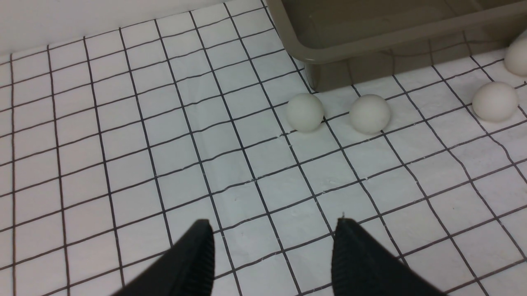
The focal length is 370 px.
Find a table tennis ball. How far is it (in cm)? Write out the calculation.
Location: (495, 101)
Edges: (492, 121), (498, 82)
Apparent size = √((498 - 492)² + (121 - 82)²) = 39 px
True size ≈ 4.1 cm
Depth = focal length × true size / apparent size = 370 × 4.1 / 39 = 38.9 cm
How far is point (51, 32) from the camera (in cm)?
48.9
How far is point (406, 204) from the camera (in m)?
0.35
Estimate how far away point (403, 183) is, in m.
0.37
